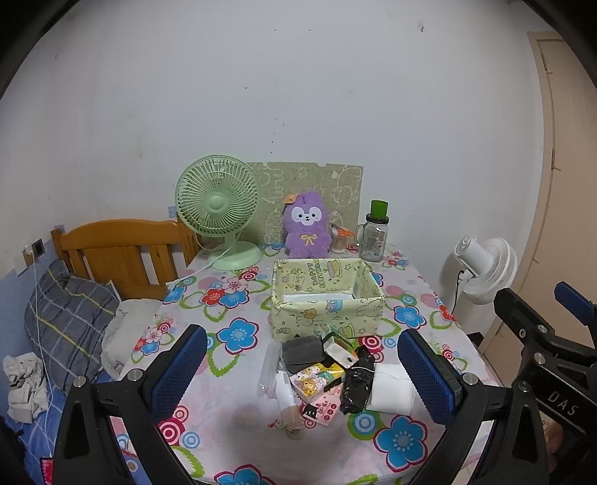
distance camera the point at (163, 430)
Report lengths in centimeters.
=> 22.3cm
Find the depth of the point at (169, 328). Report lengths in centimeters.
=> 41.8cm
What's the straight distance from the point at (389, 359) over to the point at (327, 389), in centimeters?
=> 14.0cm
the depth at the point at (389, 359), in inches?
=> 14.6in
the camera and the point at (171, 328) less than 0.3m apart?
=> Nope
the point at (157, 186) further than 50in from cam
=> Nope
